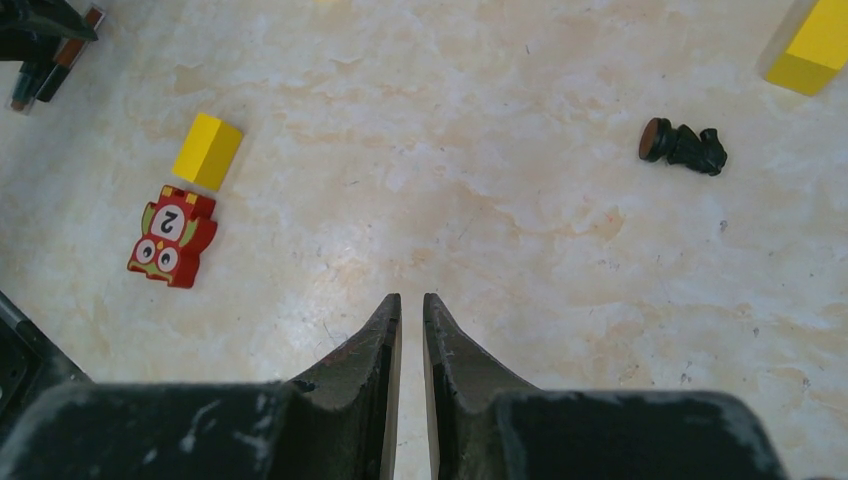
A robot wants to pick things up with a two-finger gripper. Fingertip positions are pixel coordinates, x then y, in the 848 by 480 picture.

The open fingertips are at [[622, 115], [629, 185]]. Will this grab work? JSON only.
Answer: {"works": false, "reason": "slips"}

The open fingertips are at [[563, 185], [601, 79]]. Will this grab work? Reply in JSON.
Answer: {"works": false, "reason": "misses"}

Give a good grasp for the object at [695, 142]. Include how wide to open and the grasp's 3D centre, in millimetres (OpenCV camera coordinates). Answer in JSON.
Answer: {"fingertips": [[666, 183], [688, 115]], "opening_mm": 41, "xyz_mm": [141, -52, 238]}

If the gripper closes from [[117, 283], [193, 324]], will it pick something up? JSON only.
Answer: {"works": false, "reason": "misses"}

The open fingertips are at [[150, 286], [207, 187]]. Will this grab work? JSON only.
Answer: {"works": false, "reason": "blocked"}

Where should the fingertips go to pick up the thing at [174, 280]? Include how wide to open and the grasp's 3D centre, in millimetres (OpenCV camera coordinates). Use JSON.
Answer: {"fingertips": [[139, 230], [217, 263]], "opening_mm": 84, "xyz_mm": [-189, 3, 327]}

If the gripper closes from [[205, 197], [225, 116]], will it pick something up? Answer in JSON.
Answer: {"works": true}

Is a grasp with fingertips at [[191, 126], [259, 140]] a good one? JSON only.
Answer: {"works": true}

